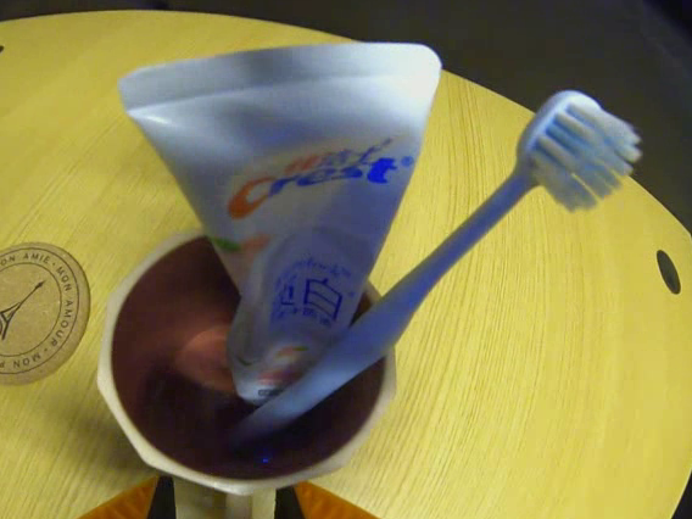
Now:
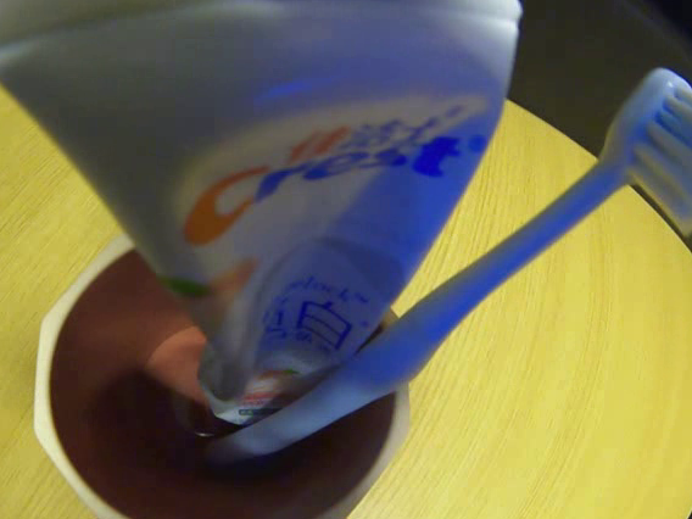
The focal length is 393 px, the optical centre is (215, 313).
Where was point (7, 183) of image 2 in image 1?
out of view
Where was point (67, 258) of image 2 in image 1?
out of view
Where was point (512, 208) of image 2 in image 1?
hidden
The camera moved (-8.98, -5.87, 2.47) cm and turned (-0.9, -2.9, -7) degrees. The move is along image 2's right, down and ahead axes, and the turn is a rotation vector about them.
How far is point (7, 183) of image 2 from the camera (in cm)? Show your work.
In image 1: out of view, so can't triangulate
Depth by eye ~ 23.6 cm
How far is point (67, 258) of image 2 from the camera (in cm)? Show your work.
In image 1: out of view, so can't triangulate
Depth by eye ~ 21.1 cm
